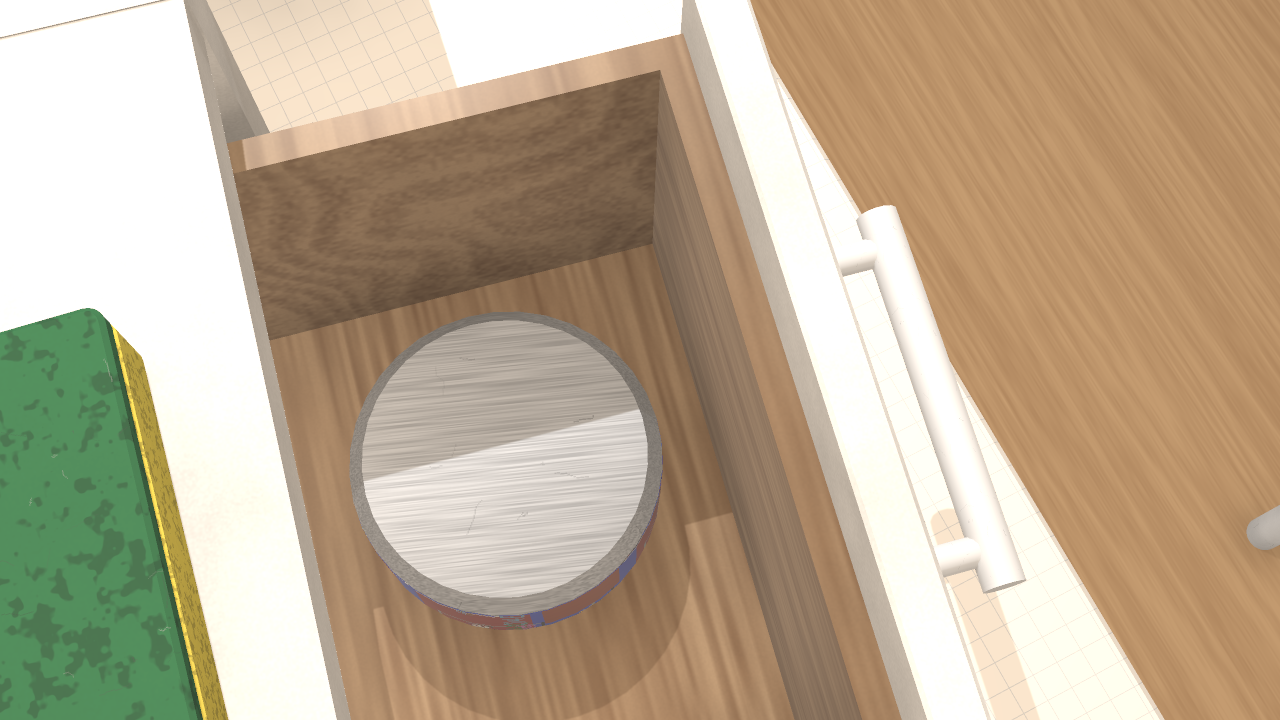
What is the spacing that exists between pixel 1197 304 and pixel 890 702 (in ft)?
3.821

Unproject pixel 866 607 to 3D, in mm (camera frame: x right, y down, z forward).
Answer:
(48, 53, 341)

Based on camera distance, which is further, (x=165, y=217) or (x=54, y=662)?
(x=165, y=217)

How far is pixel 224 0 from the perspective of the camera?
53.3 cm

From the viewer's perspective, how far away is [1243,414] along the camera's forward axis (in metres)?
1.376

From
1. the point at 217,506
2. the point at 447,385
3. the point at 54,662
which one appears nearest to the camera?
the point at 54,662

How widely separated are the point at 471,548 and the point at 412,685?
0.051 m

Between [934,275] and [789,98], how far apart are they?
35.95 inches

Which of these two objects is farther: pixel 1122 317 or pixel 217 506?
pixel 1122 317

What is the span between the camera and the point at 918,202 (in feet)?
4.705

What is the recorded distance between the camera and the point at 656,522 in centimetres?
45.9

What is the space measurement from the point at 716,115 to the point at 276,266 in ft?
0.436

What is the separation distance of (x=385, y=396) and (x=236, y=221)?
4.53 inches

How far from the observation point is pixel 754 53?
35.2 centimetres

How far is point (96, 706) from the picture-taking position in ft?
0.859

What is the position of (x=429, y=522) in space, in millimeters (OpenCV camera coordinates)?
(-56, 43, 423)

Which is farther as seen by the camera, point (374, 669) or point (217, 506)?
point (374, 669)

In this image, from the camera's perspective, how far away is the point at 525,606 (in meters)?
0.418

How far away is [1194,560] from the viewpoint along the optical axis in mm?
1337

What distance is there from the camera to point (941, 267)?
4.643 ft

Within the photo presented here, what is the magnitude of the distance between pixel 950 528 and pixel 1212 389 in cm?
98.9

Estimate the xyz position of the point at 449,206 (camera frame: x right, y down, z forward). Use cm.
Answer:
(-5.0, -4.1, 42.0)

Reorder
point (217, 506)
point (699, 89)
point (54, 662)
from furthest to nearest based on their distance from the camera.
point (699, 89)
point (217, 506)
point (54, 662)
